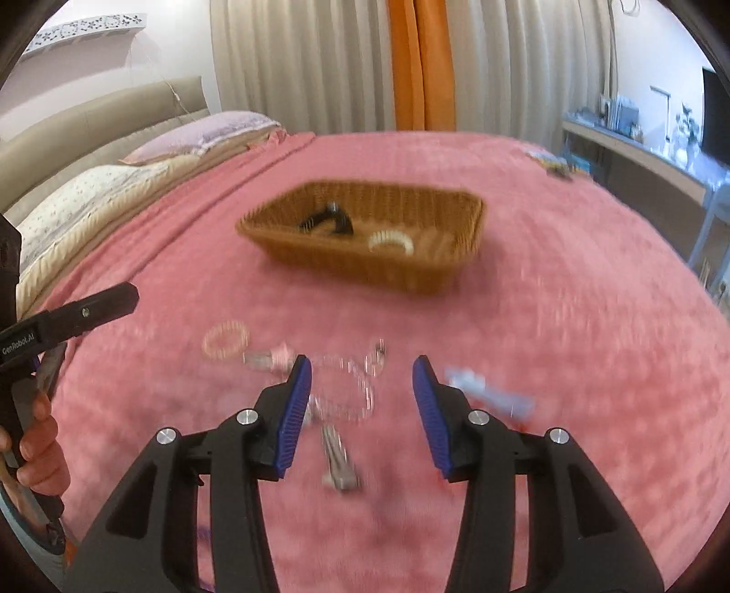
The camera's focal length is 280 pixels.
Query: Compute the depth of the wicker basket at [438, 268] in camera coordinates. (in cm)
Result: Roughly 22.9 centimeters.
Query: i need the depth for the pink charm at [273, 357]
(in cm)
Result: Close to 22.9 centimeters.
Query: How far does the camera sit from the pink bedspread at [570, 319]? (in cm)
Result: It's about 23.5 centimeters away.
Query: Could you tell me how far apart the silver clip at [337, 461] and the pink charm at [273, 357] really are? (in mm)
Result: Best guess: 106 millimeters.
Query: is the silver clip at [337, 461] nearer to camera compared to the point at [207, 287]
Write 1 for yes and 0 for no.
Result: 1
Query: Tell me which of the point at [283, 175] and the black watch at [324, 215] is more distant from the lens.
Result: The point at [283, 175], I'd say.
